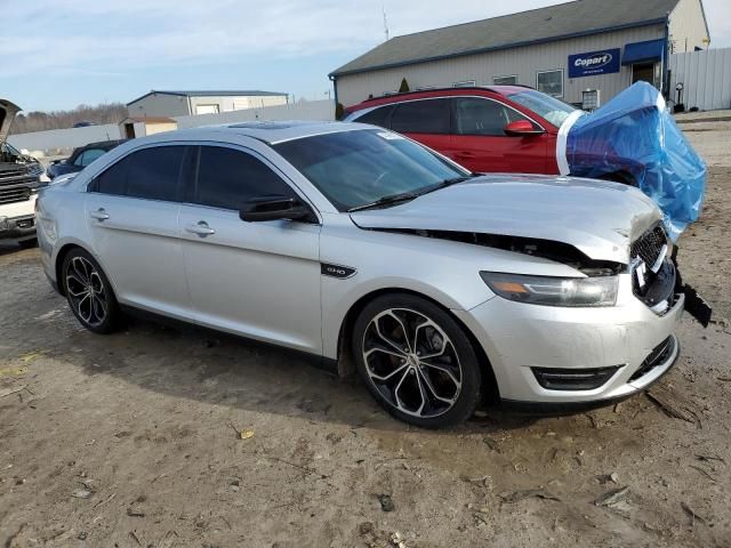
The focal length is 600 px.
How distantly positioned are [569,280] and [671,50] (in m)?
28.4

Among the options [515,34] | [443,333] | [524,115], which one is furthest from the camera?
[515,34]

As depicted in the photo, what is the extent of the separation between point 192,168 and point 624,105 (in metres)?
4.58

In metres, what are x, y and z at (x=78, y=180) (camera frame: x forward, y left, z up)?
(4.82, 2.30, 0.75)

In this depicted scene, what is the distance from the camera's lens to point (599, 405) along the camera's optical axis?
108 inches

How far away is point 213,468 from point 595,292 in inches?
78.8

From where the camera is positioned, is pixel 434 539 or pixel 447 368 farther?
pixel 447 368

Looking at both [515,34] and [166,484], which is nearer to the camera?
[166,484]

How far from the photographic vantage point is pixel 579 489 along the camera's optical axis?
2.63m

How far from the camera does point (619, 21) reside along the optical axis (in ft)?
83.4

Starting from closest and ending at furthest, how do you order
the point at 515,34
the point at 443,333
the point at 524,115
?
the point at 443,333
the point at 524,115
the point at 515,34

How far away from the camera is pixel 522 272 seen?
2680mm

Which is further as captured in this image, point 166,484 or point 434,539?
point 166,484

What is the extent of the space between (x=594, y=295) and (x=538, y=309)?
26 centimetres

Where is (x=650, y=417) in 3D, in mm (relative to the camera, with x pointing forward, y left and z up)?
(3127, -1481, -745)

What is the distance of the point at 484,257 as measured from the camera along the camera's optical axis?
2.78 metres

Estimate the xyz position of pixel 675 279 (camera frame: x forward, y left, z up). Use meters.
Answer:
(3.23, -1.67, -0.03)

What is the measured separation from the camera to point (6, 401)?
393 cm

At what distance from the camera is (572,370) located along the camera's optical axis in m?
2.68

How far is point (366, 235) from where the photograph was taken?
10.2 feet

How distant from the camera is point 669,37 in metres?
25.6

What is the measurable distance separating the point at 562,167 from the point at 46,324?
528 centimetres

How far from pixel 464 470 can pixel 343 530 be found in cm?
65
